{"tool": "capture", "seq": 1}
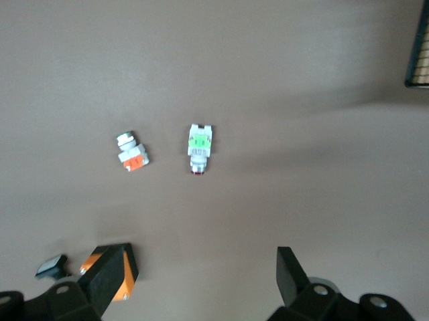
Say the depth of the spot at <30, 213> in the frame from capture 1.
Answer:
48.7 centimetres
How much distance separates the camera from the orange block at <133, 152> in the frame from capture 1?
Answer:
42.9 centimetres
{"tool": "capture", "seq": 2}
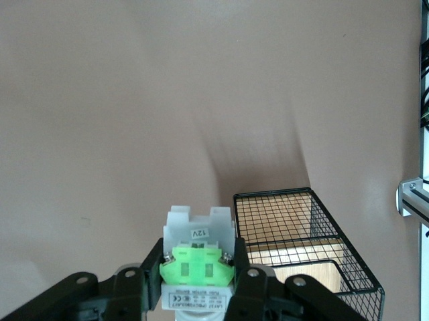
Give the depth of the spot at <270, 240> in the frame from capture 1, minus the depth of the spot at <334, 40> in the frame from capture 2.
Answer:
8.4 centimetres
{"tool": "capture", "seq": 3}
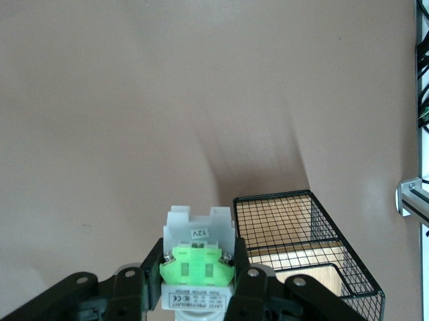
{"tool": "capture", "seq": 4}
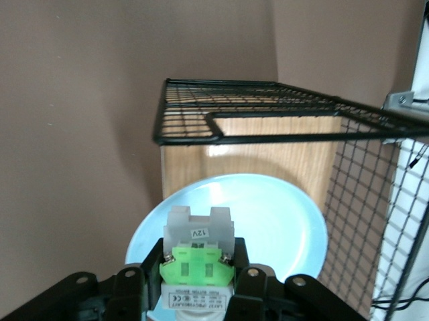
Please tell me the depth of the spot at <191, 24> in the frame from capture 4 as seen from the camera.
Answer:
32.0 centimetres
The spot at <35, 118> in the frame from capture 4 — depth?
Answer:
32.9 centimetres
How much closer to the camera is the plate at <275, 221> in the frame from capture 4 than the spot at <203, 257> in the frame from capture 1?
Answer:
27.5 centimetres
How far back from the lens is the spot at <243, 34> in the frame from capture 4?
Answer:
33.3 centimetres
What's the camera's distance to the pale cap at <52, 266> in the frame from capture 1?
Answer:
48.6 centimetres
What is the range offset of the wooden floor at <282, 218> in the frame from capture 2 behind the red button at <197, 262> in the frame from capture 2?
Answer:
33.9 centimetres
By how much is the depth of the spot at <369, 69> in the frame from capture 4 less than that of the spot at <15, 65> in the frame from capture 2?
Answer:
6.3 centimetres
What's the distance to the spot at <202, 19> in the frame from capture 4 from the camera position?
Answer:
31.9 centimetres
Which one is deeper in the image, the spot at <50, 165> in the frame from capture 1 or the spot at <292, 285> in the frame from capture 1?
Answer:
the spot at <50, 165> in the frame from capture 1
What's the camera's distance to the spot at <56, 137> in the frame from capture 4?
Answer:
34.2 centimetres
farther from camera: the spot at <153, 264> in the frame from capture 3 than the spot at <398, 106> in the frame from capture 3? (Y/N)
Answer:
N
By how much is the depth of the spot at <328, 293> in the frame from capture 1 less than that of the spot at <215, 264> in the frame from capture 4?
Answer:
2.2 centimetres
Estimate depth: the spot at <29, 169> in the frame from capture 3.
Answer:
50.8 centimetres
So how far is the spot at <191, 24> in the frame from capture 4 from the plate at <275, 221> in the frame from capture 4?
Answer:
25.3 centimetres
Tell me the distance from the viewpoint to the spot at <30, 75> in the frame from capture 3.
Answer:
44.3 centimetres
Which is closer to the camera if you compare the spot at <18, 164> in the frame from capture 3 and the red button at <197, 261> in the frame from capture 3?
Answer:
the red button at <197, 261> in the frame from capture 3
